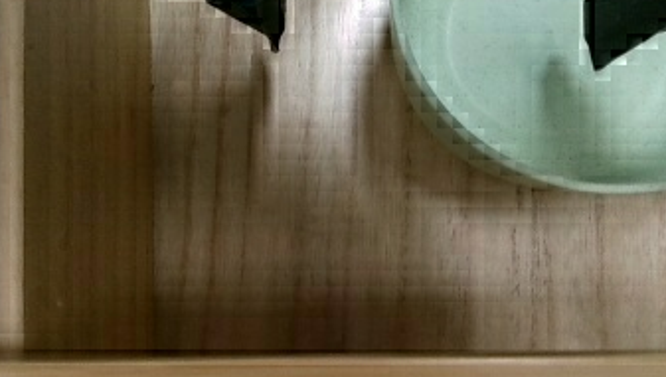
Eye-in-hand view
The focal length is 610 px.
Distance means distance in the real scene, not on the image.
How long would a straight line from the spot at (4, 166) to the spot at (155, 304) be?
9.4 centimeters
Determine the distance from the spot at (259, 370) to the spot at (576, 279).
13.3 centimeters
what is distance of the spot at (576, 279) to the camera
20.5 centimeters
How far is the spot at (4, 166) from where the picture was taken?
12.4 centimeters
